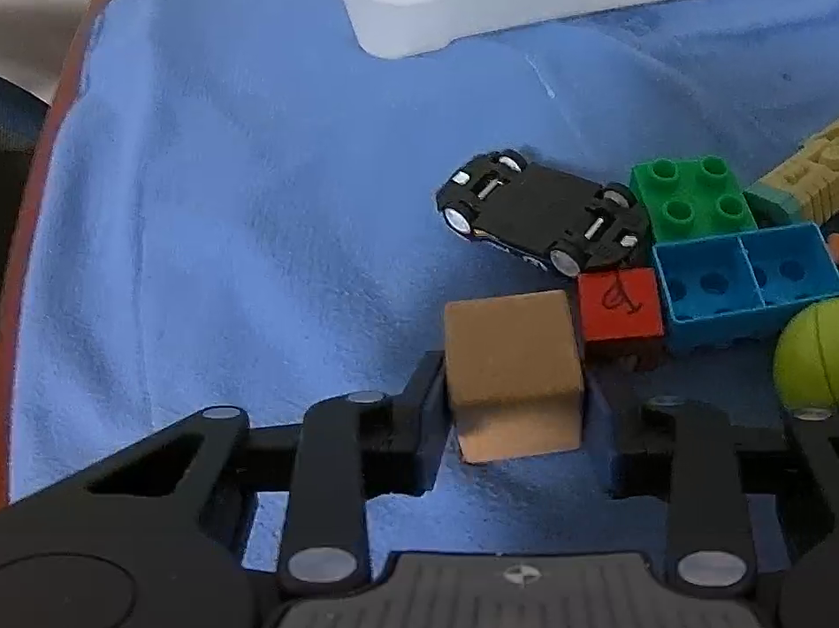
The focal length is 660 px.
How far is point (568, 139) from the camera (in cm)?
22.1
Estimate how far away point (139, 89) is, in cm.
25.7
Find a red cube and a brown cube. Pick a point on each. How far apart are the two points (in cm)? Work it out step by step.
Red cube: at (621, 304), depth ≈ 15.7 cm
Brown cube: at (513, 371), depth ≈ 13.6 cm
Difference across the image ≈ 2.8 cm
Depth difference = 15.7 - 13.6 = 2.1 cm
Total distance = √(difference across the image² + depth difference²) = √(2.8² + 2.1²) = 3.5 cm
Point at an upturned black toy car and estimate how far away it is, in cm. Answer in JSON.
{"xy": [542, 212], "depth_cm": 18.2}
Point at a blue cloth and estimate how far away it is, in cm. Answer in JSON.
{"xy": [250, 168], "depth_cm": 22.4}
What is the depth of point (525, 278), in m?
0.187
